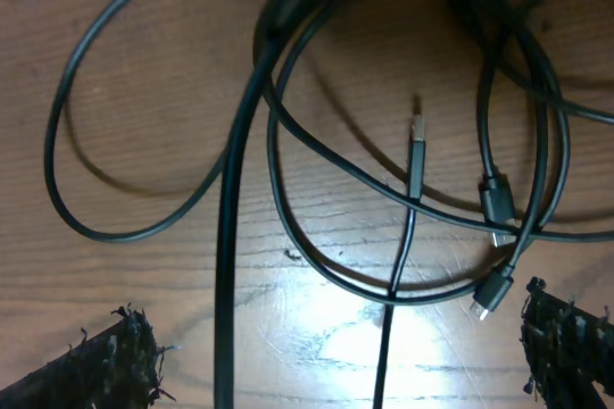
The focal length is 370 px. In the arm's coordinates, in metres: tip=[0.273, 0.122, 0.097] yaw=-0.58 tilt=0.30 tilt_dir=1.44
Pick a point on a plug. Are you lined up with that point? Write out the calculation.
Plug: at (491, 291)
Where the gripper would land: (354, 234)
Error right in the picture ≈ 0.070 m
Error up in the picture ≈ -0.023 m
Picture right, in the arm's axes = (cos(yaw), sin(yaw)) = (cos(-0.58), sin(-0.58)) = (0.836, -0.548)
Picture up, in the arm's axes = (-sin(yaw), cos(yaw)) = (0.548, 0.836)
Move = error right × picture right + error up × picture up = 0.070 × (0.836, -0.548) + (-0.023) × (0.548, 0.836) = (0.046, -0.058) m
New position = tip + move = (0.273, 0.122) + (0.046, -0.058) = (0.319, 0.064) m
Distance to move = √(0.046² + (-0.058)²) = 0.074 m
Lined up (within 0.02 m)? 0.074 ≥ 0.02, so no
